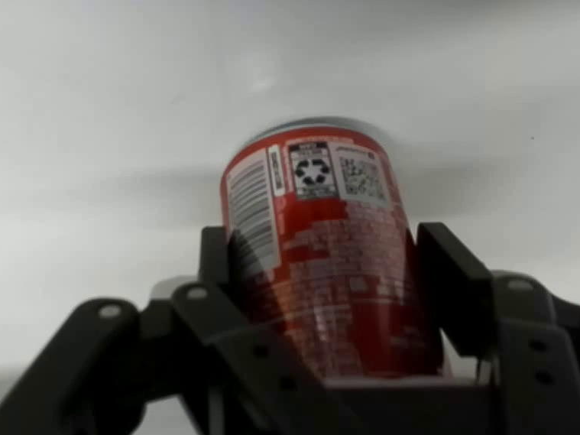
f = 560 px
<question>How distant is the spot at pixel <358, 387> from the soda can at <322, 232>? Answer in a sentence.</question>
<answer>A string stretched from the soda can at <322, 232> to the spot at pixel <358, 387> would measure 55 millimetres.</answer>
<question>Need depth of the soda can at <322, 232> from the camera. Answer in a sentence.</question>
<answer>The photo places the soda can at <322, 232> at a depth of 148 millimetres.</answer>
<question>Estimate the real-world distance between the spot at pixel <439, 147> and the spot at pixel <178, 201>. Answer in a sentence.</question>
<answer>The actual distance between the spot at pixel <439, 147> and the spot at pixel <178, 201> is close to 91 millimetres.</answer>
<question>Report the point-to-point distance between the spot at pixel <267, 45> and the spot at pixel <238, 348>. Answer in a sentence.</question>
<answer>The distance from the spot at pixel <267, 45> to the spot at pixel <238, 348> is 88 millimetres.</answer>
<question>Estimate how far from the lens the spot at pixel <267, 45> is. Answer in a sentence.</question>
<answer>From the lens, the spot at pixel <267, 45> is about 150 millimetres away.</answer>
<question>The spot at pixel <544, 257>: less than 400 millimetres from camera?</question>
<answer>Yes.</answer>
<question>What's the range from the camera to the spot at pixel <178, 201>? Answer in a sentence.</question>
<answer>From the lens, the spot at pixel <178, 201> is about 196 millimetres away.</answer>
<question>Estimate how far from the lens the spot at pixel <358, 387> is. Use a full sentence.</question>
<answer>The camera's distance to the spot at pixel <358, 387> comes out to 99 millimetres.</answer>
